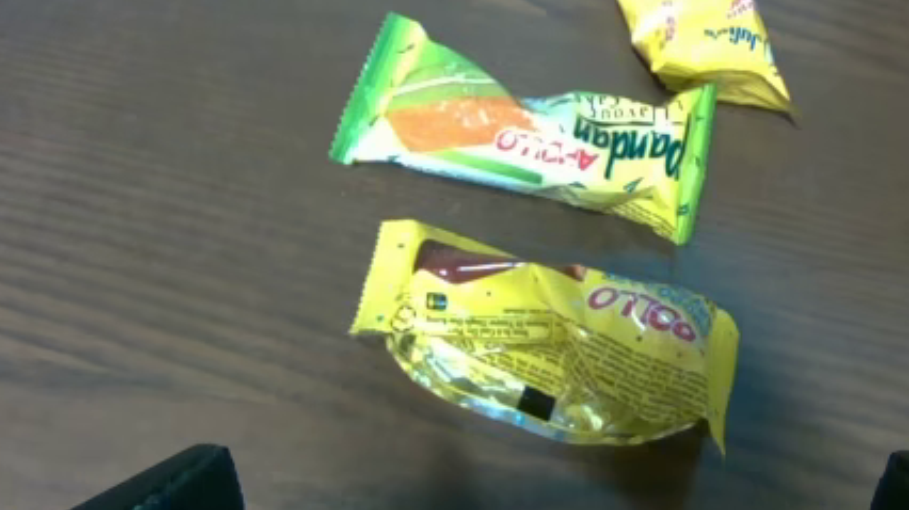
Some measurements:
If you pull the green-and-orange packet seen at 600,152 toward the centre of the photo, on which side of it are you, right or left?
Answer:
left
If a level laser beam moves downward across the image from its top, which of the crinkled yellow snack packet seen at 577,351 or the green-and-orange packet seen at 600,152 does it cross first?
Answer:
the green-and-orange packet
